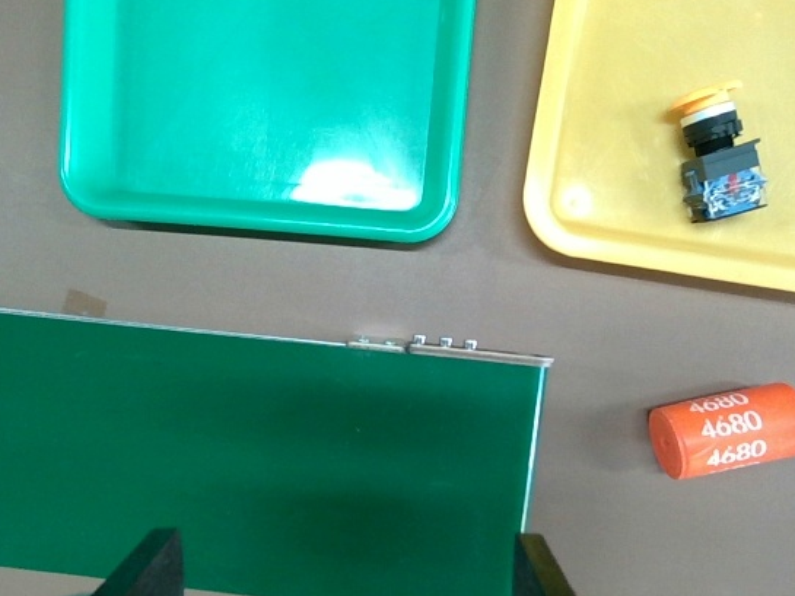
### Tapping the yellow tray at pixel (630, 48) on its left edge sends it which way, toward the centre or away from the centre of the image?
Away from the centre

### Suppose the planner mirrors the frame horizontally. Which side, right or left, holds the yellow tray at pixel (630, 48)?
Left

